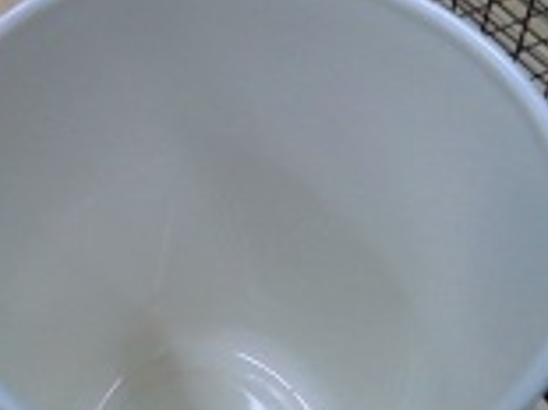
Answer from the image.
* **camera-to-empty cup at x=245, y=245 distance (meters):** 0.13
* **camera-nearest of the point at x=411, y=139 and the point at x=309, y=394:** point at x=411, y=139
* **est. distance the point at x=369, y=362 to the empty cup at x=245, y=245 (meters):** 0.03
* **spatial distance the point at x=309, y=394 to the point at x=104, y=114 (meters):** 0.07
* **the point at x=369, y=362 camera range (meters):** 0.13
